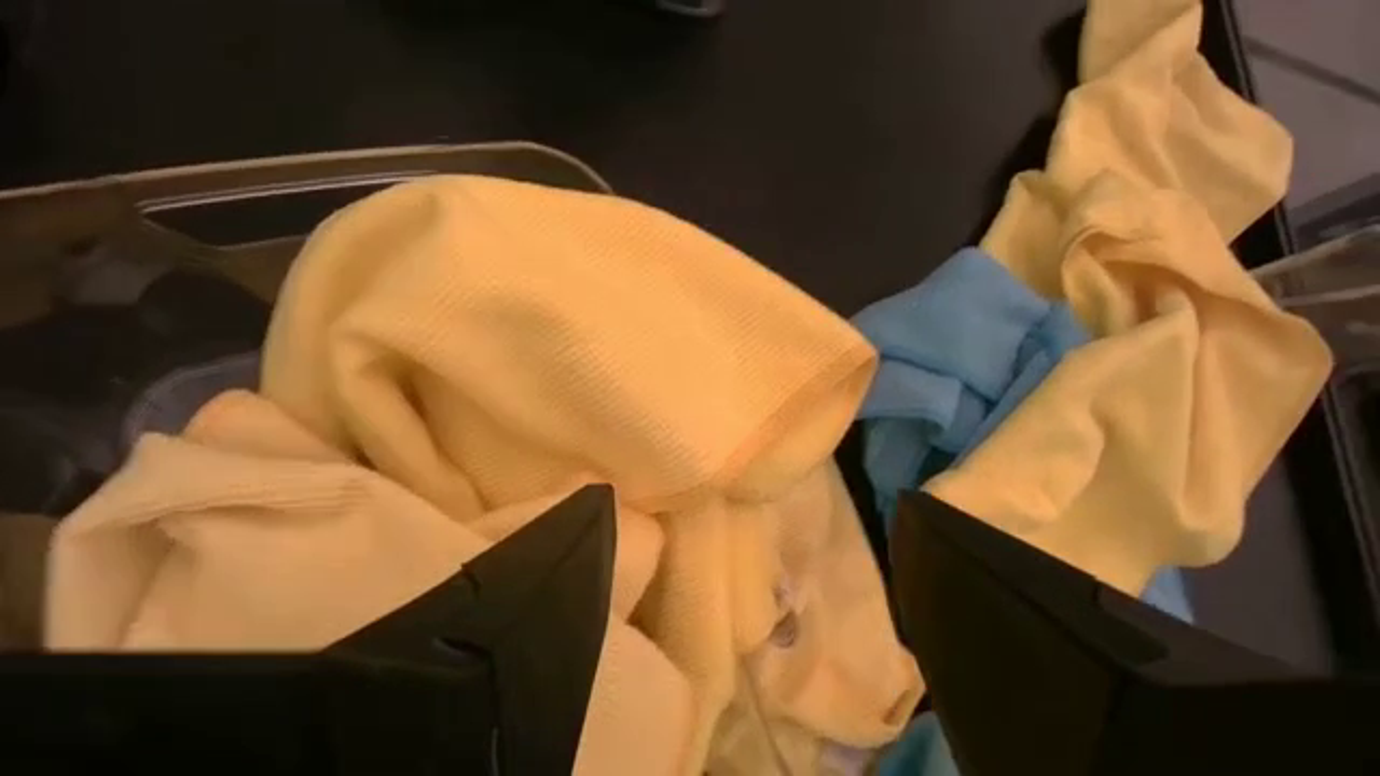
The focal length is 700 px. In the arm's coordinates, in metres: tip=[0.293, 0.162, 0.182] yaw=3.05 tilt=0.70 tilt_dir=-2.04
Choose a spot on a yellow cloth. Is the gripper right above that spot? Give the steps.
Yellow cloth: pixel (1128, 455)
Where the gripper would land: (631, 546)
Gap right in the picture ≈ 0.254 m
Gap up in the picture ≈ 0.051 m
Picture right, in the arm's axes = (cos(yaw), sin(yaw)) = (cos(3.05), sin(3.05)) = (-0.996, 0.091)
Picture up, in the arm's axes = (-sin(yaw), cos(yaw)) = (-0.091, -0.996)
Move = gap right * picture right + gap up * picture up = 0.254 * (-0.996, 0.091) + 0.051 * (-0.091, -0.996) = (-0.258, -0.028) m
Goal = tip + move = (0.293, 0.162) + (-0.258, -0.028) = (0.035, 0.134) m
Distance to move = sqrt((-0.258)^2 + (-0.028)^2) = 0.260 m
Lined up (within 0.02 m)? 0.260 >= 0.02, so no
